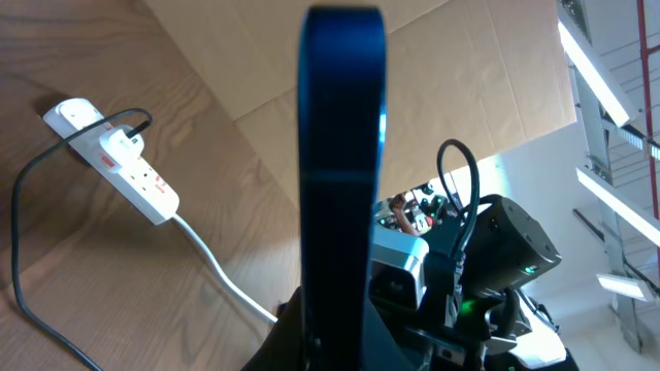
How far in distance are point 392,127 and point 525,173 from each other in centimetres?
392.2

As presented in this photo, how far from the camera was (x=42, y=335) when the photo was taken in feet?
1.09

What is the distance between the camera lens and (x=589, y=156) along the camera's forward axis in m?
3.93

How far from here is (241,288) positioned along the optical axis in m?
0.64

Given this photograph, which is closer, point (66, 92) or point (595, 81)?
point (66, 92)

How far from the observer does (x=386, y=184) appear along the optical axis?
97.4 centimetres

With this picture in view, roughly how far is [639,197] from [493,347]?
16.462ft

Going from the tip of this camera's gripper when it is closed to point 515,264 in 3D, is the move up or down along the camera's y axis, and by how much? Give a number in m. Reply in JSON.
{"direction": "down", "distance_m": 0.020}

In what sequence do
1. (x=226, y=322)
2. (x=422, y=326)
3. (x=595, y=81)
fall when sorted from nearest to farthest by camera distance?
(x=422, y=326) < (x=226, y=322) < (x=595, y=81)

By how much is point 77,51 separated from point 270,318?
1.865 feet

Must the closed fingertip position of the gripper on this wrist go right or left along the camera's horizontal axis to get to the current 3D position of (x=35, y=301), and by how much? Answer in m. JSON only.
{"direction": "left", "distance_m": 0.303}

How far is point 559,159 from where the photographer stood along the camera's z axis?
13.084 ft

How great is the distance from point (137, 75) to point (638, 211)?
4798mm

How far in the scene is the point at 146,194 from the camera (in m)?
0.49

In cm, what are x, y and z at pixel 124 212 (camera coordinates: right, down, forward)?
(-29.7, 3.8, 47.5)

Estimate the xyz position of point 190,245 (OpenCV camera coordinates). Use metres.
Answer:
(-0.241, 0.101, 0.565)

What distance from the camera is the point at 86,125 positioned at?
1.444ft

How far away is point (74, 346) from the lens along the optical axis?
352 mm

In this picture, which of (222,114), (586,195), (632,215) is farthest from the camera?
(586,195)

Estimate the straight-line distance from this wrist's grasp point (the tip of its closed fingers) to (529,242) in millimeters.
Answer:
187

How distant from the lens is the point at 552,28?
28.18 inches

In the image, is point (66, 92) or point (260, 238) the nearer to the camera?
point (66, 92)

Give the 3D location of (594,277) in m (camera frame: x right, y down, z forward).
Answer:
(3.611, 1.265, 4.566)

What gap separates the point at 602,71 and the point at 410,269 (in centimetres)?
400.5

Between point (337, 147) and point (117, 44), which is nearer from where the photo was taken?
point (337, 147)

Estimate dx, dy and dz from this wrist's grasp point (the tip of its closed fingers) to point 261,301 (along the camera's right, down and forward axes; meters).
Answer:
(-0.144, 0.202, 0.587)

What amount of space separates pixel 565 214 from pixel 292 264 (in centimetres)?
461.9
